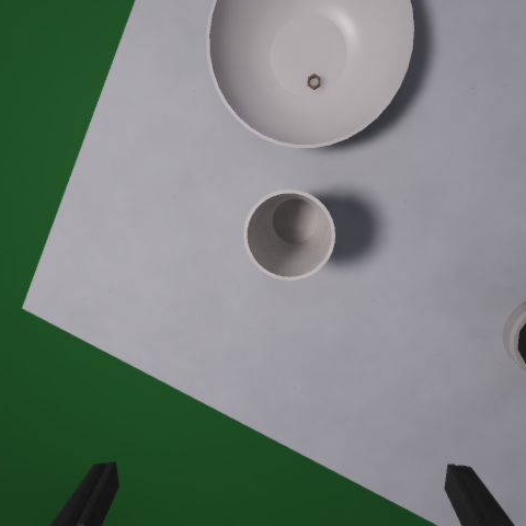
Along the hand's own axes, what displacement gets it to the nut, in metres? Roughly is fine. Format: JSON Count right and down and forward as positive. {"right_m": 0.04, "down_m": -0.13, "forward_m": 0.38}
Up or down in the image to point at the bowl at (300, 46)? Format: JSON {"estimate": "up"}
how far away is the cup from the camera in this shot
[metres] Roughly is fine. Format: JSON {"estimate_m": 0.47}
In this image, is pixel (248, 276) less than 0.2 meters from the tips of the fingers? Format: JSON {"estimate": false}
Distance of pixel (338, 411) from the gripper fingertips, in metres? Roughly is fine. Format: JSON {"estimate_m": 0.44}
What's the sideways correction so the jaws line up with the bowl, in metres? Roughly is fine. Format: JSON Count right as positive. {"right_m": 0.02}
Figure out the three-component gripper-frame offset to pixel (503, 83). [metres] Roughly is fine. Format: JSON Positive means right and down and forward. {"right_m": 0.22, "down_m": -0.12, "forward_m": 0.37}
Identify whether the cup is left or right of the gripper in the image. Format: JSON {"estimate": "right"}
